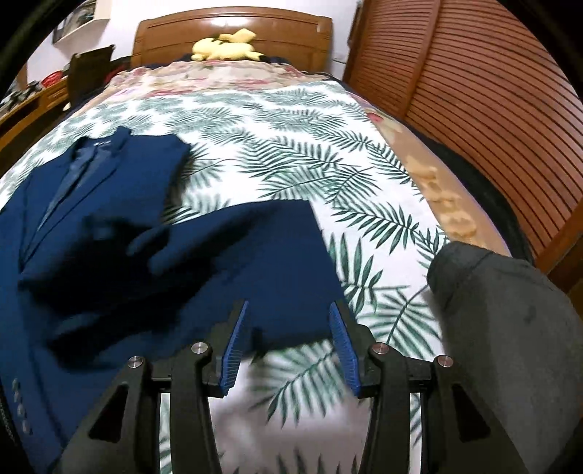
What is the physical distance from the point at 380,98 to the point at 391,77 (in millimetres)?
113

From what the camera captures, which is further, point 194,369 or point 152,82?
point 152,82

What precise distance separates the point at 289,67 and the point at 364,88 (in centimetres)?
47.8

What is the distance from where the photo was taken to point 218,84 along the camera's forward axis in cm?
70.8

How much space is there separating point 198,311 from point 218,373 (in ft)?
0.276

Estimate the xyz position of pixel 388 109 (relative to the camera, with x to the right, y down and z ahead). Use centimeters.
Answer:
(36.6, -52.0, 71.2)

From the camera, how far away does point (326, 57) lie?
114.5 centimetres

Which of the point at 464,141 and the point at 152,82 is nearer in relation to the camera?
the point at 464,141

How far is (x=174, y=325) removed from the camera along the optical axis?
13.2 cm

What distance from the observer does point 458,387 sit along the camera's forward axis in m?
0.051

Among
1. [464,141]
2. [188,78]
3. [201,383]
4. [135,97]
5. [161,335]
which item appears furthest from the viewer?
[188,78]

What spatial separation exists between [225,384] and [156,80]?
4.029ft

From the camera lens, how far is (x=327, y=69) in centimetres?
124.1

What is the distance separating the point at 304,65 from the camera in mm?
1160

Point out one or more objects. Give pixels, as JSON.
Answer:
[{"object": "grey sleeve", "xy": [510, 321]}, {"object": "palm-leaf sheet", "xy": [292, 146]}]

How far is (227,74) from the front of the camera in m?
0.830

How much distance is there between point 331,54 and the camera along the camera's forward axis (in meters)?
1.159

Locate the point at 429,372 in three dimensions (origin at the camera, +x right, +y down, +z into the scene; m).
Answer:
(0.051, 0.047, 0.065)
